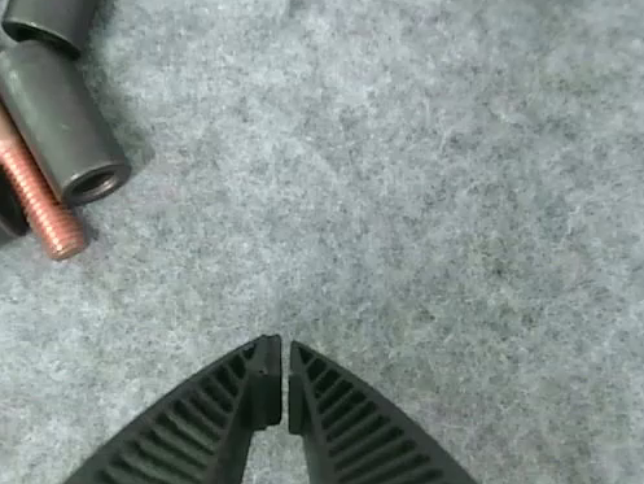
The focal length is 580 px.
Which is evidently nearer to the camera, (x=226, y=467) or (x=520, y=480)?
(x=226, y=467)

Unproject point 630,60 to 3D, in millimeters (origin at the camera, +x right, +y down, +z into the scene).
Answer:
(76, -45, 147)

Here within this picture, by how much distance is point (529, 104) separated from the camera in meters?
0.145

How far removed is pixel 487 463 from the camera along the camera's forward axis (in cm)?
13.5

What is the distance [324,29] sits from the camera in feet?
0.487

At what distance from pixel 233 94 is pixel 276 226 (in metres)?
0.035

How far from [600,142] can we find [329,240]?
0.231 feet

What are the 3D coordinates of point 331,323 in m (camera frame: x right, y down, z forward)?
(0.002, 0.020, 0.139)

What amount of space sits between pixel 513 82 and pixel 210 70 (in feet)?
0.247

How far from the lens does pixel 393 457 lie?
0.093m

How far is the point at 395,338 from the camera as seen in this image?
0.139 m

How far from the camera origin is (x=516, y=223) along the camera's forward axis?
0.465 ft

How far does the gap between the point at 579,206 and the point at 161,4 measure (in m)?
0.115

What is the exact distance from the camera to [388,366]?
13.8cm

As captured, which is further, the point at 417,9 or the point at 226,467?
the point at 417,9

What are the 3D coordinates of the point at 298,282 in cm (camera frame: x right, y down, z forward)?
(-0.6, 1.0, 14.1)

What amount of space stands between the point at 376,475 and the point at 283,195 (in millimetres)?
75

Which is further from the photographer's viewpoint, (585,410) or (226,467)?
(585,410)

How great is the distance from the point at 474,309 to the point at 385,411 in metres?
0.047

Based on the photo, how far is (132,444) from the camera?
3.58 inches

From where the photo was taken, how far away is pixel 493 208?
14.2cm
